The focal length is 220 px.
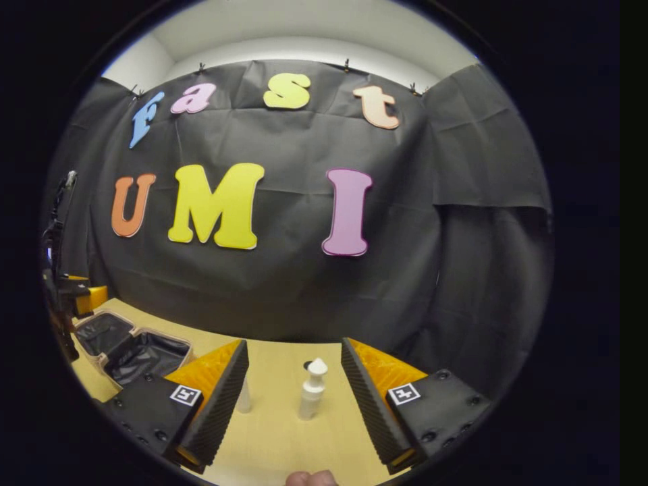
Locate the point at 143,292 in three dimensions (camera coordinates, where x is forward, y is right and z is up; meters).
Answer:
(0.672, -0.747, -0.219)

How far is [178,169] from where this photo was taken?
2.219 feet

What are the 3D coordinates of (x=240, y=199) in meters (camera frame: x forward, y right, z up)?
(0.705, -0.277, 0.175)

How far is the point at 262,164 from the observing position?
2.336 feet

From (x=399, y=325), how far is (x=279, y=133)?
3.178ft

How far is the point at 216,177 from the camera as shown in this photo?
699 mm

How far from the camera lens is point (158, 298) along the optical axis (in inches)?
26.70

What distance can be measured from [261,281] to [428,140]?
3.431 feet

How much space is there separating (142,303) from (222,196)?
635 mm

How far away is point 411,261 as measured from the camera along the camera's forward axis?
82.4cm

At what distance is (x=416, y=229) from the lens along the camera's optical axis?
833 mm

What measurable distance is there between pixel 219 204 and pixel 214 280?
0.304 m

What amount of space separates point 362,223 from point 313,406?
644 millimetres

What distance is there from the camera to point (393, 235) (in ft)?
2.658

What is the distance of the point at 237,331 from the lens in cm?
73.3

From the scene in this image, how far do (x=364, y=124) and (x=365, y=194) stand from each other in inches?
13.65

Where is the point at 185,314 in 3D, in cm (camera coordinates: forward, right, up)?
(69.9, -53.5, -31.2)

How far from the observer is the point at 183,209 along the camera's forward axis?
0.679m
